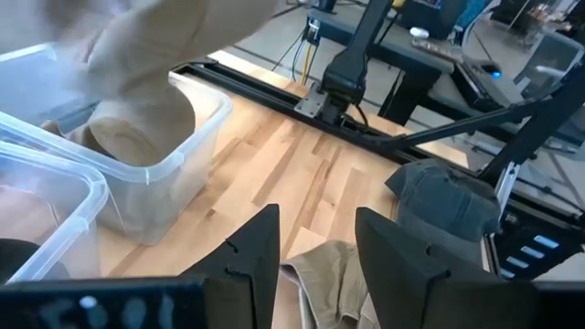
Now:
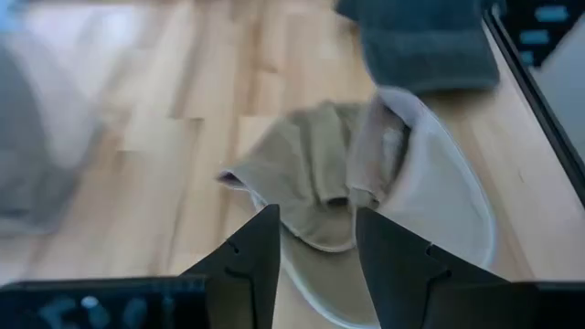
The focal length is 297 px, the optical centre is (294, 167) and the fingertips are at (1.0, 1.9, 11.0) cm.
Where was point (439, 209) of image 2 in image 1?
out of view
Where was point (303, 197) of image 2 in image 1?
[329, 305]
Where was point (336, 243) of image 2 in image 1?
out of view
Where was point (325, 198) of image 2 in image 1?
[343, 314]
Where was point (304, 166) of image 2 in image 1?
[337, 284]
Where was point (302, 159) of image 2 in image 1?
[337, 278]
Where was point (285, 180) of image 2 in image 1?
[321, 287]
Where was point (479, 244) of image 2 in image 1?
out of view
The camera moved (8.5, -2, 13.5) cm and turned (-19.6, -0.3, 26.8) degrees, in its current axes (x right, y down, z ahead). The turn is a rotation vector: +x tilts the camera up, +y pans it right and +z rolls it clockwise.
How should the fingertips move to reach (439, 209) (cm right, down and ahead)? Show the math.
In image 1: out of view, so can't triangulate
Depth by eye ≈ 24.5 cm
Right of the camera = (x - centre x) · depth / focal length = (439 - 294) · 24.5 / 297 = 12.0 cm
Down from the camera = (y - centre y) · depth / focal length = (209 - 167) · 24.5 / 297 = 3.5 cm
From the fingertips = (right, down, depth) - fingertips = (12.0, 3.5, 24.5) - (1.0, 1.9, 11.0) = (11.0, 1.6, 13.5) cm
Between the fingers? no
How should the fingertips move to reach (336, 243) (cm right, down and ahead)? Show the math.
In image 1: out of view, so can't triangulate
Depth by eye ≈ 25.2 cm
Right of the camera = (x - centre x) · depth / focal length = (336 - 294) · 25.2 / 297 = 3.6 cm
Down from the camera = (y - centre y) · depth / focal length = (243 - 167) · 25.2 / 297 = 6.4 cm
From the fingertips = (right, down, depth) - fingertips = (3.6, 6.4, 25.2) - (1.0, 1.9, 11.0) = (2.6, 4.5, 14.2) cm
Between the fingers? no
